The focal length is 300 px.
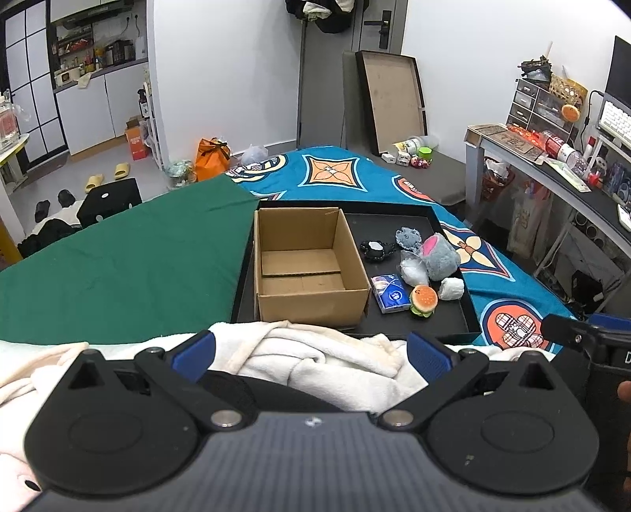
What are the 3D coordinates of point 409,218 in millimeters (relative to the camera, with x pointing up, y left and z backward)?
(103, -231, -662)

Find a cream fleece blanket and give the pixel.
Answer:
(315, 350)

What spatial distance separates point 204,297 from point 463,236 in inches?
22.73

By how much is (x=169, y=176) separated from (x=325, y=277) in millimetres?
1309

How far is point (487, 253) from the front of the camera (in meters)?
0.594

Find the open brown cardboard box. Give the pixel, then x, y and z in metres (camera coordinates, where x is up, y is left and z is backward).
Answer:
(308, 268), at (-0.011, 0.007, -0.528)

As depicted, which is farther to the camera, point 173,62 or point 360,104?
point 173,62

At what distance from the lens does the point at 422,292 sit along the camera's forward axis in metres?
0.472

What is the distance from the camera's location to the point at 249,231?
2.039 ft

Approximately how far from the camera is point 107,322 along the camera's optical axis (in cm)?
43.1

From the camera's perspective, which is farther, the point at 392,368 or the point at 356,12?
the point at 356,12

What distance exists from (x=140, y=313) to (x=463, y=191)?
3.141 ft

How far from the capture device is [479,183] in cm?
73.4

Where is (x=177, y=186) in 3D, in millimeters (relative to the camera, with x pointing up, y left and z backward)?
(420, 739, -1462)

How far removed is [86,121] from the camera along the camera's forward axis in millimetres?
1792

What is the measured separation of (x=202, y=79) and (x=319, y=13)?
720 mm

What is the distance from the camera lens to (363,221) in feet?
2.131

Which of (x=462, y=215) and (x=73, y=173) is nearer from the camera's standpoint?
(x=462, y=215)

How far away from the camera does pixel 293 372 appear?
332 millimetres
